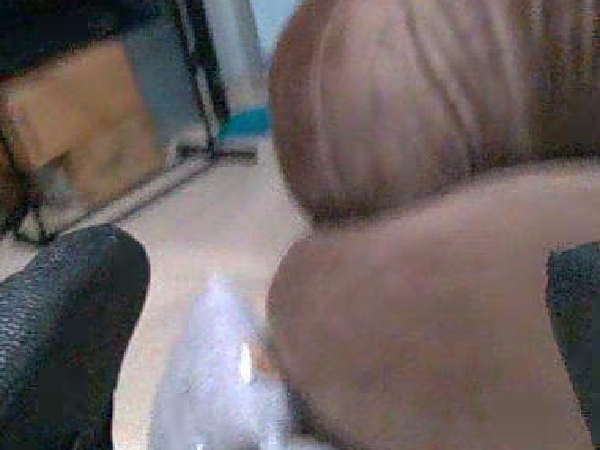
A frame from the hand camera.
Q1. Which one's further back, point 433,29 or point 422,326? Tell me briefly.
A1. For point 433,29 versus point 422,326, the deeper object is point 433,29.

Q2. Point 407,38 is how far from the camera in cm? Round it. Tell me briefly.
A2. Point 407,38 sits 75 cm from the camera.

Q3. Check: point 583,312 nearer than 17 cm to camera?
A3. yes

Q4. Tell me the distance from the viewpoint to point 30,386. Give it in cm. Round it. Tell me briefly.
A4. Along the camera's viewing axis, point 30,386 is 7 cm out.

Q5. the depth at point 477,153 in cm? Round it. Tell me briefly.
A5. From the viewpoint of this photo, point 477,153 is 80 cm away.

